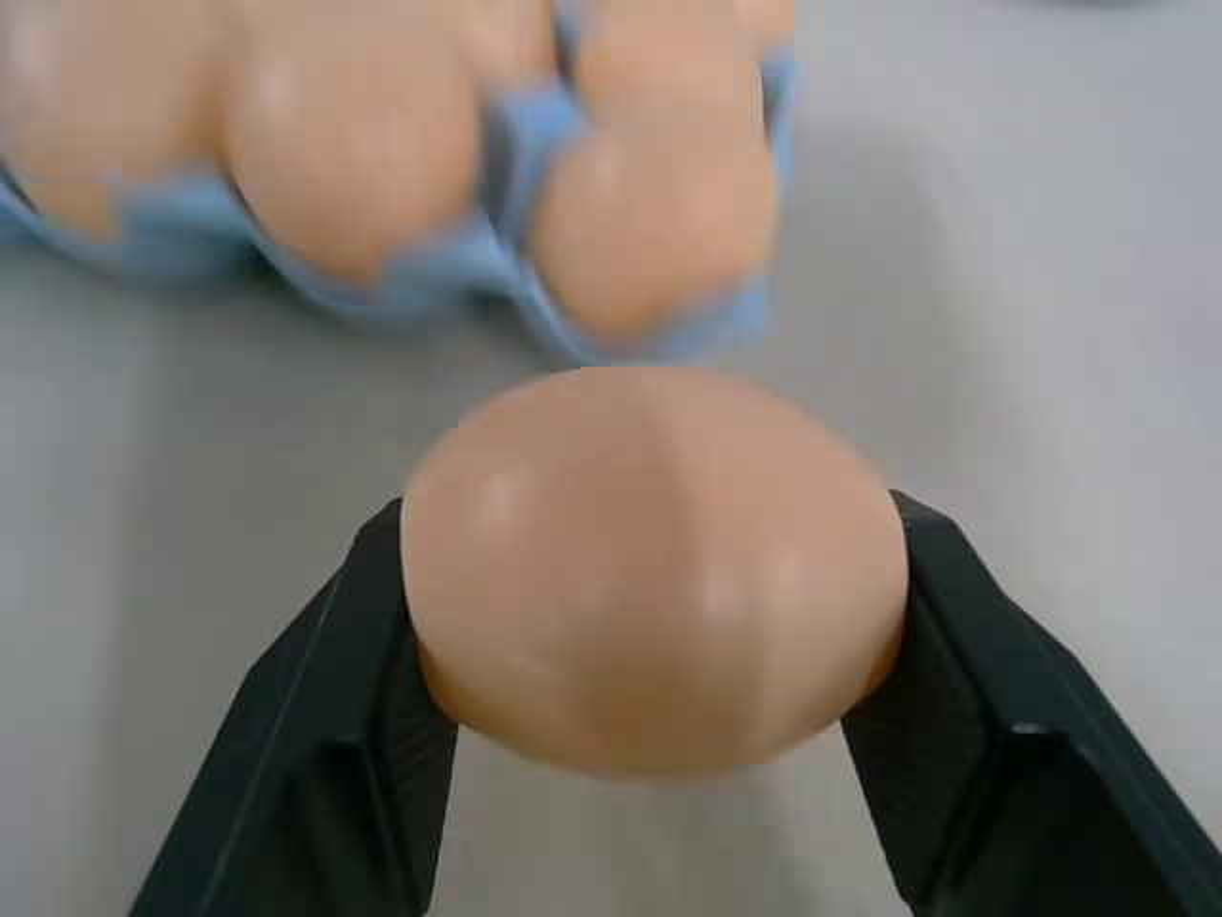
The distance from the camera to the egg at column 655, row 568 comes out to 2.4 inches.
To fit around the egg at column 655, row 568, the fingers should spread 1.8 inches.
